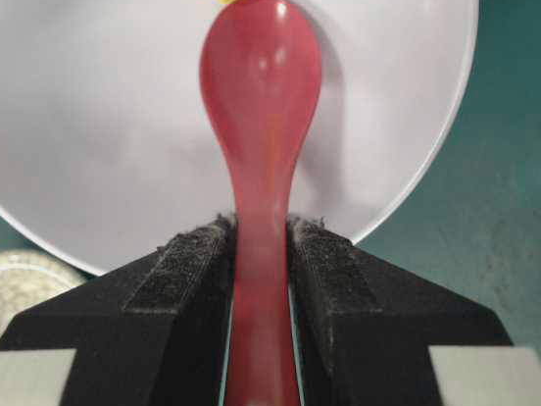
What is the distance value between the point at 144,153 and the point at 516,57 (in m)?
0.13

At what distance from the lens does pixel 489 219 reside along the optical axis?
23.4 cm

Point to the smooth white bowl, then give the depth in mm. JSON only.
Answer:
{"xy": [78, 132], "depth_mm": 198}

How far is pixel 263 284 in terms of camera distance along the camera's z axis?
0.15 m

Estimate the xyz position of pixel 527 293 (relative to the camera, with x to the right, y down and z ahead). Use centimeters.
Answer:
(9.7, 3.4, 24.1)

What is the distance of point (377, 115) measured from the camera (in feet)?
0.59

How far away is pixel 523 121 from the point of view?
22.2 centimetres

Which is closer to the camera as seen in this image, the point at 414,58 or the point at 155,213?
the point at 414,58

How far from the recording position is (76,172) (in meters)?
0.19

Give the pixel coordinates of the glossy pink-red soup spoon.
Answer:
[260, 84]

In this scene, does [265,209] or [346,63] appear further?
[346,63]

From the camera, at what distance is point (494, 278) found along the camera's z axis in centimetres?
24.1

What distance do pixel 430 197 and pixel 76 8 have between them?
0.453ft

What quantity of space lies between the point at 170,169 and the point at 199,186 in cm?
1.2

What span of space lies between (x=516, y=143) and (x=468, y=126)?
0.059 ft

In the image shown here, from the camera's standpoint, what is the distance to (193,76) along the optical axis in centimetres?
21.0

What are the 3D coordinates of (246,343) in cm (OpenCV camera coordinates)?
(-0.6, 3.3, 14.9)

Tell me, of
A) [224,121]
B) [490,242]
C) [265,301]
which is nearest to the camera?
[265,301]

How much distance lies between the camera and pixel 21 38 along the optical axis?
19.0cm
